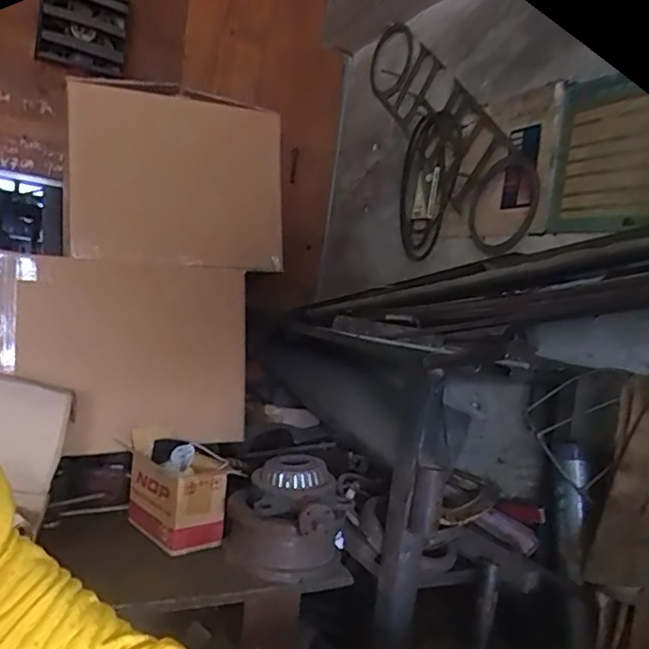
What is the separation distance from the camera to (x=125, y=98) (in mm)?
1322

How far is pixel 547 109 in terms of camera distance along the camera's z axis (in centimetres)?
119.3

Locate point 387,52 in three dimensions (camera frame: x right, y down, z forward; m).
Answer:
(0.197, -0.850, 1.797)

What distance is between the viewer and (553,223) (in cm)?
130.4

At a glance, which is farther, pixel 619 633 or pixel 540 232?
pixel 540 232

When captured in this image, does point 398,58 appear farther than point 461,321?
Yes

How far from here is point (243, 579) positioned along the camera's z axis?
1.029 m

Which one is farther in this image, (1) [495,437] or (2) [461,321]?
(1) [495,437]

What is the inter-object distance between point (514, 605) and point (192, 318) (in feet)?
3.033

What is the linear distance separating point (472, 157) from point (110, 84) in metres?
0.874

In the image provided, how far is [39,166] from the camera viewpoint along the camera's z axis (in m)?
1.714

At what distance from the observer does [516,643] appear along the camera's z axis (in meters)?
1.082

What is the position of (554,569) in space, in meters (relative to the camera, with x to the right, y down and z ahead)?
(0.433, 0.460, 1.082)

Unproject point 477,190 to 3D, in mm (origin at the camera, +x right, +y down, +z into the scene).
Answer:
(385, -337, 1451)

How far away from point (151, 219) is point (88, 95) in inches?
11.91

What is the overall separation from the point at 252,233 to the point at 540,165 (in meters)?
0.681

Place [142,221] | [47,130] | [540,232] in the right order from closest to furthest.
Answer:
1. [540,232]
2. [142,221]
3. [47,130]

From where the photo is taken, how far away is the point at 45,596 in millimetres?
327

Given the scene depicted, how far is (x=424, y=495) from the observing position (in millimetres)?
978

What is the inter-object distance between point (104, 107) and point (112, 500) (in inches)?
34.97

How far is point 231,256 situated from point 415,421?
0.656 m

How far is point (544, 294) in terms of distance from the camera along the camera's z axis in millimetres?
924

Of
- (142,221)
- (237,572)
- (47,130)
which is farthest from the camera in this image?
(47,130)
